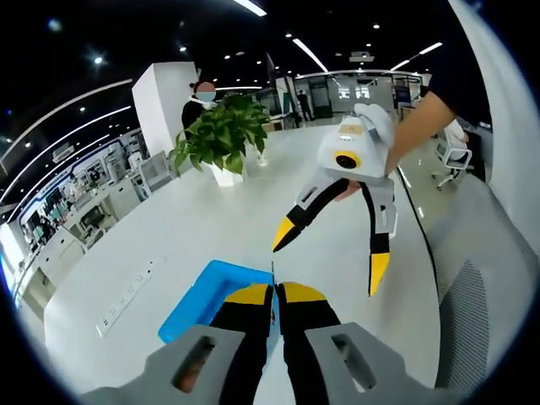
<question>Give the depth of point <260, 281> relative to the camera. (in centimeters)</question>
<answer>roughly 24.7 cm</answer>
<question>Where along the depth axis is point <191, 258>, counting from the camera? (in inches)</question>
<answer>roughly 14.4 in</answer>
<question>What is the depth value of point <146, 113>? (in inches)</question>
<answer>roughly 94.5 in</answer>
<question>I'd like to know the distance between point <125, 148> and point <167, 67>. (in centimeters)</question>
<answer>roughly 329.2 cm</answer>
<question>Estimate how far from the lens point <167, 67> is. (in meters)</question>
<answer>roughly 2.073 m</answer>
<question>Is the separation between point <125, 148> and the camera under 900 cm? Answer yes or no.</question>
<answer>yes</answer>
